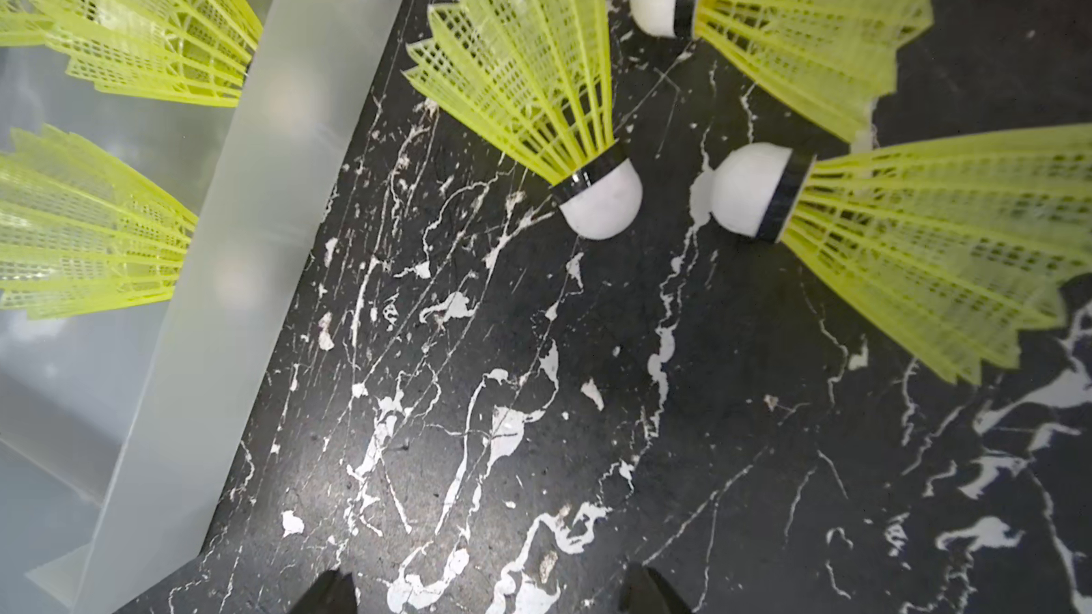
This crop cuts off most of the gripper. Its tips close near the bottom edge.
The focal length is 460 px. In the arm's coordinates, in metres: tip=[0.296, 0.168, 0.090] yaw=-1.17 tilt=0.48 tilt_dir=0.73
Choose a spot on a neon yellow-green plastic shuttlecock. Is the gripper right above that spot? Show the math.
Neon yellow-green plastic shuttlecock: pixel (83, 235)
Going straight down, the gripper lands at: (528, 471)
Offset right in the image ≈ -0.141 m
Offset up in the image ≈ 0.078 m
Image right, in the arm's axes = (cos(yaw), sin(yaw)) = (cos(-1.17), sin(-1.17)) = (0.390, -0.921)
Image up, in the arm's axes = (-sin(yaw), cos(yaw)) = (0.921, 0.390)
Move = offset right · image right + offset up · image up = -0.141 · (0.390, -0.921) + 0.078 · (0.921, 0.390) = (0.017, 0.160) m
Target = tip + move = (0.296, 0.168) + (0.017, 0.160) = (0.313, 0.328) m
Length of the move = √(0.017² + 0.160²) = 0.161 m
Lined up (within 0.02 m)? 0.161 ≥ 0.02, so no
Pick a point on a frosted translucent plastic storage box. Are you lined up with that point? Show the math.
Frosted translucent plastic storage box: pixel (47, 440)
Going straight down, the gripper lands at: (528, 471)
Offset right in the image ≈ -0.222 m
Offset up in the image ≈ 0.001 m
Image right, in the arm's axes = (cos(yaw), sin(yaw)) = (cos(-1.17), sin(-1.17)) = (0.390, -0.921)
Image up, in the arm's axes = (-sin(yaw), cos(yaw)) = (0.921, 0.390)
Move = offset right · image right + offset up · image up = -0.222 · (0.390, -0.921) + 0.001 · (0.921, 0.390) = (-0.086, 0.205) m
Target = tip + move = (0.296, 0.168) + (-0.086, 0.205) = (0.210, 0.373) m
Length of the move = √((-0.086)² + 0.205²) = 0.222 m
Lined up (within 0.02 m)? 0.222 ≥ 0.02, so no
